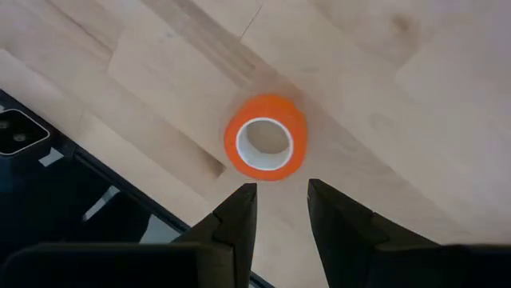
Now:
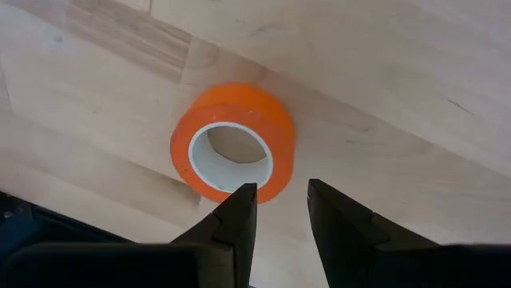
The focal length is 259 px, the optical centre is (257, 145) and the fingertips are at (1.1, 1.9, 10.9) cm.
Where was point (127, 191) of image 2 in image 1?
[166, 154]
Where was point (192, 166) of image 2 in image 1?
[238, 143]
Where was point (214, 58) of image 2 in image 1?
[271, 77]
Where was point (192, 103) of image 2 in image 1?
[247, 103]
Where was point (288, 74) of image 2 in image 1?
[315, 99]
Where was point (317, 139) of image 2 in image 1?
[321, 147]
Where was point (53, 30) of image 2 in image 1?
[167, 29]
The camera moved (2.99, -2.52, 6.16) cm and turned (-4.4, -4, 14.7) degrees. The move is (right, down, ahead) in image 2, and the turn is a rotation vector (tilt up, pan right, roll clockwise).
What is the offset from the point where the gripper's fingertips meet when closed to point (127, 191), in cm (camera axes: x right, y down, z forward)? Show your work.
Match in image 1: (166, 154)
Lens distortion: small
Without the rotation = (166, 154) rotated by (4.4, 4, -14.7) degrees = (189, 154)
Shift in x = 189 - 127 = 62 px
Pixels from centre = 189 - 257 = -68 px
Depth = (focal length × move right - pixels from centre × move ahead) / shift = (259 × 2.99 - (-68) × 6.16) / 62 = (774.41 - (-418.88)) / 62 = 1193.29 / 62 = 19.2 cm
Right of the camera = (x - centre x) × depth / focal length = (127 - 257) × 19.2 / 259 = -9.6 cm
Down from the camera = (y - centre y) × depth / focal length = (191 - 145) × 19.2 / 259 = 3.4 cm
From the fingertips = (right, down, depth) - fingertips = (-9.6, 3.4, 19.2) - (1.1, 1.9, 10.9) = (-10.7, 1.5, 8.3) cm
Between the fingers? no
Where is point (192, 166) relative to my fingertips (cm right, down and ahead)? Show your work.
Match in image 1: (238, 143)
Lens distortion: small
Without the rotation = (238, 143) rotated by (4.4, 4, -14.7) degrees = (253, 126)
Shift in x = 253 - 192 = 61 px
Pixels from centre = 253 - 257 = -4 px
Depth = (focal length × move right - pixels from centre × move ahead) / shift = (259 × 2.99 - (-4) × 6.16) / 61 = (774.41 - (-24.64)) / 61 = 799.05 / 61 = 13.1 cm
Right of the camera = (x - centre x) × depth / focal length = (192 - 257) × 13.1 / 259 = -3.3 cm
Down from the camera = (y - centre y) × depth / focal length = (166 - 145) × 13.1 / 259 = 1.1 cm
From the fingertips = (right, down, depth) - fingertips = (-3.3, 1.1, 13.1) - (1.1, 1.9, 10.9) = (-4.4, -0.8, 2.2) cm
Between the fingers? no
